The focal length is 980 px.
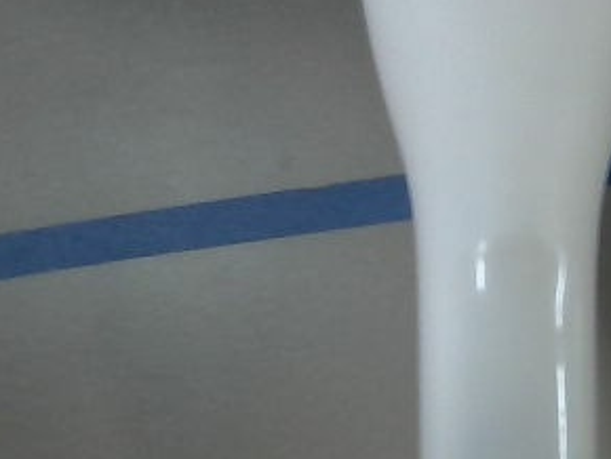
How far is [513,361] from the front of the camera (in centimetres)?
12.5

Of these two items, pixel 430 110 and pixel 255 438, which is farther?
pixel 255 438

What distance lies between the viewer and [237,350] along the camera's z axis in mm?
219

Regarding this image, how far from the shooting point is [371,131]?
19.9cm

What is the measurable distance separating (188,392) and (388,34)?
0.118 m

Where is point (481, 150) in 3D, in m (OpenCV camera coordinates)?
(0.023, -0.010, 0.125)

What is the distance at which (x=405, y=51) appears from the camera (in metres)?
0.129

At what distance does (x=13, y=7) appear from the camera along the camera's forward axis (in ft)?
0.658

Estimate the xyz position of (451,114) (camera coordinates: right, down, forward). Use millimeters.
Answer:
(19, -15, 127)

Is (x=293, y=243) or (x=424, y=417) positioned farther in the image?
(x=293, y=243)

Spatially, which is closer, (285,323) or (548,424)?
(548,424)

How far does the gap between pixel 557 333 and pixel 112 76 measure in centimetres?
11.3

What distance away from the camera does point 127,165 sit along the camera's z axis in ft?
0.683

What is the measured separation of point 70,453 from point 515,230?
0.146m

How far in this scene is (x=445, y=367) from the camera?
5.07 inches

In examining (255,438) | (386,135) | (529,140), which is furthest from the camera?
(255,438)

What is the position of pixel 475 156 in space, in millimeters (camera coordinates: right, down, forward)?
(22, -9, 126)

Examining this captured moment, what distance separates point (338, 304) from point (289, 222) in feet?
0.069

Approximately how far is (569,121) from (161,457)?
14.3cm

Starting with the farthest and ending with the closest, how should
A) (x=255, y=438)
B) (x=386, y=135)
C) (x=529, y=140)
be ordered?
(x=255, y=438) > (x=386, y=135) > (x=529, y=140)

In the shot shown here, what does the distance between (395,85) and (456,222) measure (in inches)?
0.81

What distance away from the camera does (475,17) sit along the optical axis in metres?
0.123

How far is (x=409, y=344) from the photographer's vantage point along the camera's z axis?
0.699ft
